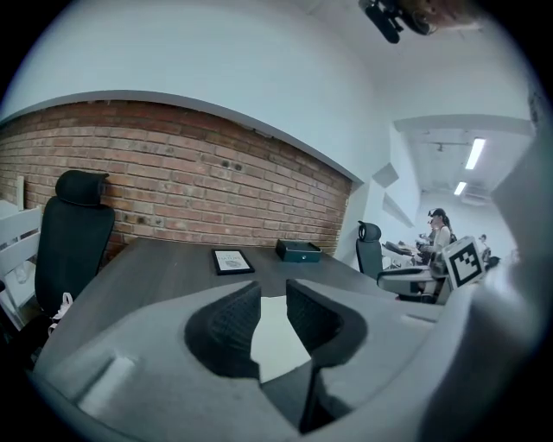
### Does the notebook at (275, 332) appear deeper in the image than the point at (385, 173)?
No

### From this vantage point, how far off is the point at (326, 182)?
100.2 centimetres

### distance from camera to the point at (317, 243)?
109.1 centimetres

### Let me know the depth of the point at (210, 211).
64.9 centimetres

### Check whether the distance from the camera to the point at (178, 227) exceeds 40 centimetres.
Yes

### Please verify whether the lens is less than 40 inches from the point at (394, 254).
No

